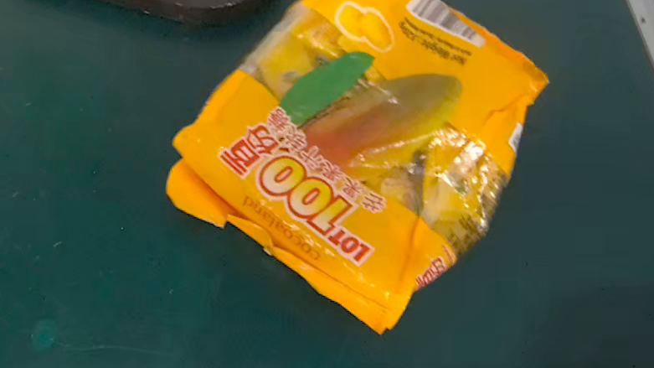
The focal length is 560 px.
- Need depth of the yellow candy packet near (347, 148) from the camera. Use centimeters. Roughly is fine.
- 28 cm.
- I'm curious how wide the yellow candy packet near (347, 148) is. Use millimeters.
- 145 mm.
